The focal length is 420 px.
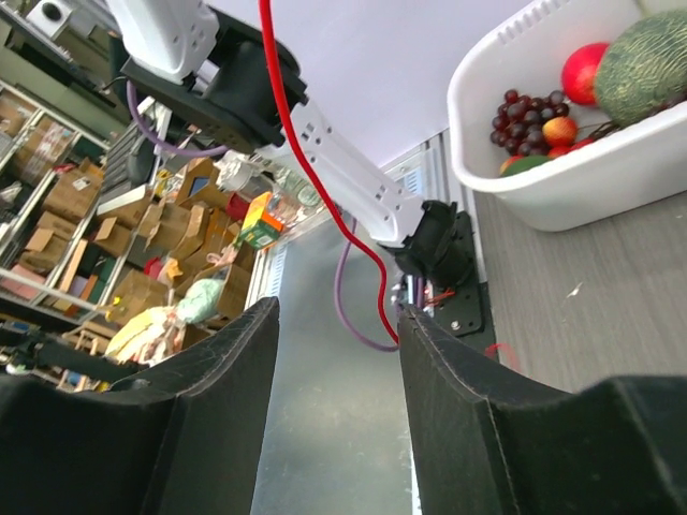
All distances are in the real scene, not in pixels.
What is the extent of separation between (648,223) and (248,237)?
80.9cm

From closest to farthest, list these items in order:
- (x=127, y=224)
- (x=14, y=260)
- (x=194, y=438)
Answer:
(x=194, y=438), (x=14, y=260), (x=127, y=224)

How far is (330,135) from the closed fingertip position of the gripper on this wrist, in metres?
0.294

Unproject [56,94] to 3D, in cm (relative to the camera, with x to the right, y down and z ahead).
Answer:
(-275.7, -155.0, 397.0)

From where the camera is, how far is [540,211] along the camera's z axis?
46.6 centimetres

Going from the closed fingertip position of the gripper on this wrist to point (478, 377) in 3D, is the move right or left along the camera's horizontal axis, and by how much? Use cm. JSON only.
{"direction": "right", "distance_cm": 2.8}

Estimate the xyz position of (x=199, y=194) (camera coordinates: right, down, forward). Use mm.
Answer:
(-1045, -447, 3004)

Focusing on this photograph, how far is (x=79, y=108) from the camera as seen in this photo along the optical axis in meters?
4.082

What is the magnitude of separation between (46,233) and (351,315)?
346.5cm

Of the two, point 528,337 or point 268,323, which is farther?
point 528,337

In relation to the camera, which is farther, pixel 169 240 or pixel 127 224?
pixel 127 224

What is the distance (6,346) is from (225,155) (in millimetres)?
591

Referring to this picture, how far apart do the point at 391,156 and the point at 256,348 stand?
773 millimetres

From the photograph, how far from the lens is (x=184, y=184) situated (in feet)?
10.874

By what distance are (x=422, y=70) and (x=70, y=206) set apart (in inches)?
144.52

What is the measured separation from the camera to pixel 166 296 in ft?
9.608

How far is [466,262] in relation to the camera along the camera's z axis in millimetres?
569

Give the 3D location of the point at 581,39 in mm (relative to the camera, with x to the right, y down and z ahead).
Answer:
(305, -282, 538)

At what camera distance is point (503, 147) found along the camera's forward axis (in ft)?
1.883

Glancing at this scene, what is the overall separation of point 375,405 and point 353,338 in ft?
0.410

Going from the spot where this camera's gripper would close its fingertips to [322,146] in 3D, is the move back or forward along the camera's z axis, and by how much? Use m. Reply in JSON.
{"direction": "forward", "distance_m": 0.256}

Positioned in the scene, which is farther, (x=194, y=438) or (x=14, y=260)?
(x=14, y=260)

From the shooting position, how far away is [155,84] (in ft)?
1.131

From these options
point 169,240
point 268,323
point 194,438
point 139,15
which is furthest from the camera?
point 169,240

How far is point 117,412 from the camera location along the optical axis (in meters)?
0.046

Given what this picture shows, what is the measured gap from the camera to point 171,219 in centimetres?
285.2

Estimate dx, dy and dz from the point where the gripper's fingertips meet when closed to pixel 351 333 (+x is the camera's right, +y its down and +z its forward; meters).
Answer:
(0.013, 0.107, 0.541)
